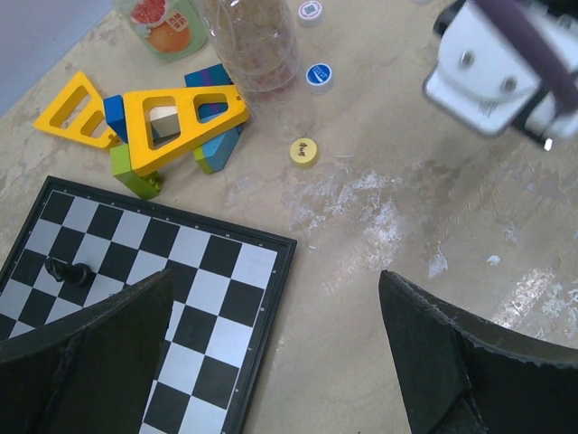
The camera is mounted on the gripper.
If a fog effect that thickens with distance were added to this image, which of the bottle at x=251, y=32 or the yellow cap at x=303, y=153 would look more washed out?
the yellow cap
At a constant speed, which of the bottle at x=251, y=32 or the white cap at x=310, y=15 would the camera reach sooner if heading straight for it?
the bottle
